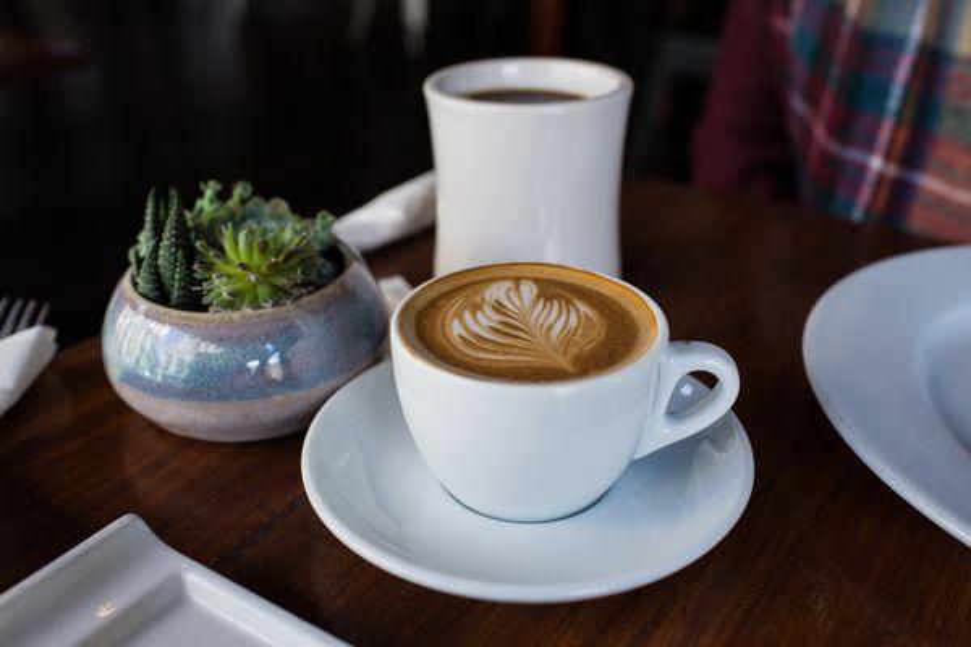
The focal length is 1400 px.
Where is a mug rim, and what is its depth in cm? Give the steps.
Location: (521, 384)
Edges: (389, 332), (667, 335)
Size in pixels = √((667 − 389)² + (335 − 332)²) = 278 px
Real size ≈ 9.6 cm
Depth = focal length × real size ÷ size in pixels = 1400 × 9.6 ÷ 278 = 48.3 cm
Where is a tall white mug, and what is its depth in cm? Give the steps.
Location: (528, 164)
Edges: (525, 259), (533, 59)
Size in pixels = √((533 − 525)² + (259 − 59)²) = 200 px
Real size ≈ 8.7 cm
Depth = focal length × real size ÷ size in pixels = 1400 × 8.7 ÷ 200 = 60.9 cm
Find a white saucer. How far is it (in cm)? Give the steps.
Location: (515, 553)
Edges: (305, 486), (732, 524)
Size in pixels = √((732 − 305)² + (524 − 486)²) = 429 px
Real size ≈ 15.0 cm
Depth = focal length × real size ÷ size in pixels = 1400 × 15.0 ÷ 429 = 49.0 cm
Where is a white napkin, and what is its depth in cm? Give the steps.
Location: (390, 214)
Edges: (343, 240), (434, 191)
Size in pixels = √((434 − 343)² + (240 − 191)²) = 103 px
Real size ≈ 5.3 cm
Depth = focal length × real size ÷ size in pixels = 1400 × 5.3 ÷ 103 = 72.0 cm
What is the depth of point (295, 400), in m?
0.540
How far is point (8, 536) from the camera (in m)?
0.508
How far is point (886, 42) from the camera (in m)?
0.973
